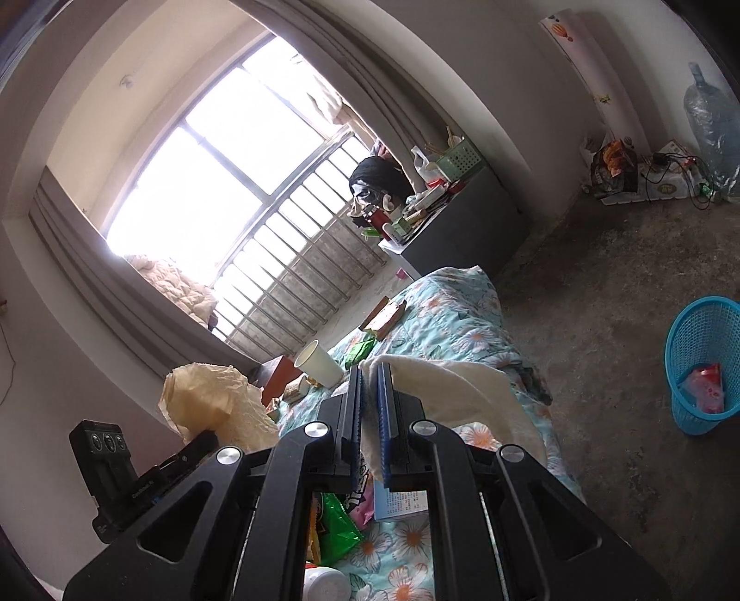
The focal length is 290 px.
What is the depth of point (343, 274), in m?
2.49
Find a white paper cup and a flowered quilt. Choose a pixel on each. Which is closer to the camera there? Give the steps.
White paper cup: pixel (314, 362), depth ≈ 54.1 cm
Flowered quilt: pixel (451, 320), depth ≈ 43.3 cm
Comparison: 43.3 < 54.1
Answer: flowered quilt
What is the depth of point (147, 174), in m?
1.90
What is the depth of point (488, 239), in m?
1.14
